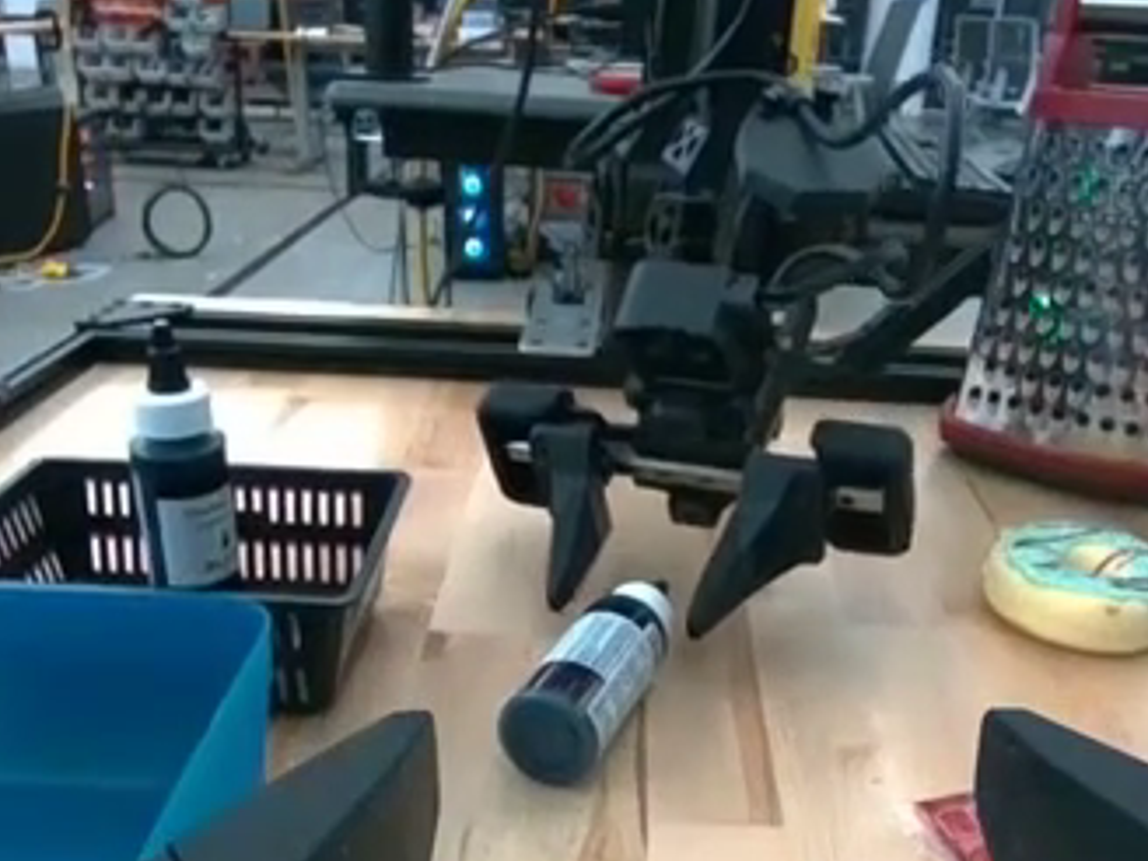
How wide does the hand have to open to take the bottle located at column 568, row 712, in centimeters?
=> 3.4cm, roughly.
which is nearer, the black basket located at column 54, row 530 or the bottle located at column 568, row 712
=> The bottle is closer to the camera.
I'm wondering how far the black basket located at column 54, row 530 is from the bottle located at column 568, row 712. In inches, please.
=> Approximately 9.5in.
